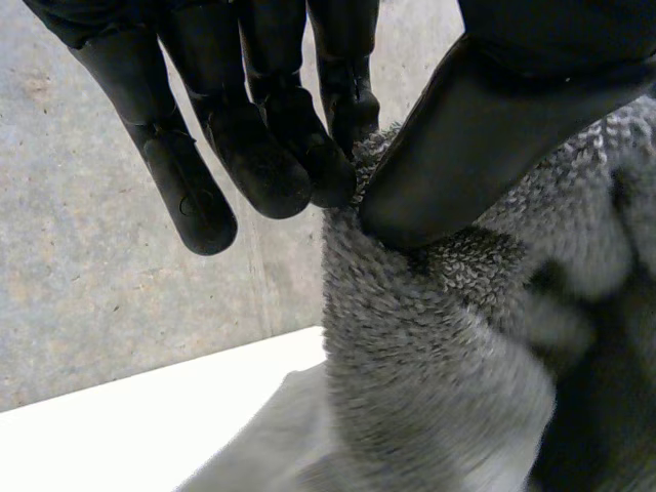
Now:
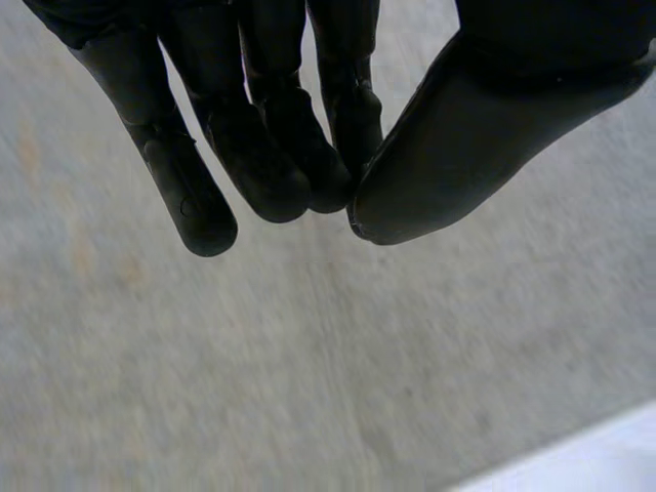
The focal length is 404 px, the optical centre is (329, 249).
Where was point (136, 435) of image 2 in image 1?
[47, 241]
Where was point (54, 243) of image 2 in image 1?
out of view
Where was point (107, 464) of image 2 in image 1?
[17, 264]
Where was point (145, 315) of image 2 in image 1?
[54, 130]
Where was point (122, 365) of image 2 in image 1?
[30, 175]
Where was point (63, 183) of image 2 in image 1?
out of view
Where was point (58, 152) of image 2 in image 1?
out of view
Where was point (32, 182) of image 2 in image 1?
out of view
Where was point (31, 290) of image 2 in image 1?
out of view
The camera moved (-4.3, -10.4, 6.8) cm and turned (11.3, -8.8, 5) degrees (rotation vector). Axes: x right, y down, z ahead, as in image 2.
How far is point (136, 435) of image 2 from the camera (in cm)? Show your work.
Same point in image 1: (47, 241)
Lens distortion: small
With the camera's turn undone = (47, 241) rotated by (-11.3, 8.8, -5) degrees = (130, 339)
Disparity in y = 339 - 435 = -96 px
Pixels from centre = 339 - 249 = 90 px
Depth = (focal length * move down - pixels from centre * move ahead) / disparity = (404 * (-10.4) - 90 * 6.8) / (-96) = (-4201.6 - 612) / (-96) = -4813.6 / (-96) = 50.1 cm
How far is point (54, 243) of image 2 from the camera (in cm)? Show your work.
Same point in image 1: out of view, so can't triangulate
Estimated depth ~ 51.0 cm
